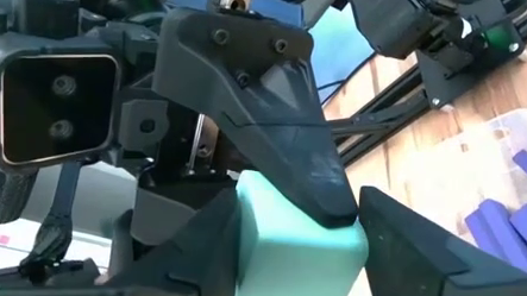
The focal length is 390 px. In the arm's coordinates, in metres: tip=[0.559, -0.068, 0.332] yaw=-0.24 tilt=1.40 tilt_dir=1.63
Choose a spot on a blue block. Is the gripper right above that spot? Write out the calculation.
Blue block: at (303, 258)
Going straight down, the gripper lands at: (300, 204)
Offset right in the picture ≈ 0.003 m
Offset up in the picture ≈ -0.021 m
Picture right, in the arm's axes = (cos(yaw), sin(yaw)) = (cos(-0.24), sin(-0.24)) = (0.971, -0.238)
Picture up, in the arm's axes = (-sin(yaw), cos(yaw)) = (0.238, 0.971)
Move = offset right * picture right + offset up * picture up = 0.003 * (0.971, -0.238) + (-0.021) * (0.238, 0.971) = (-0.002, -0.021) m
Target = tip + move = (0.559, -0.068) + (-0.002, -0.021) = (0.557, -0.089) m
Length of the move = sqrt((-0.002)^2 + (-0.021)^2) = 0.021 m
Lined up (within 0.02 m)? 0.021 >= 0.02, so no
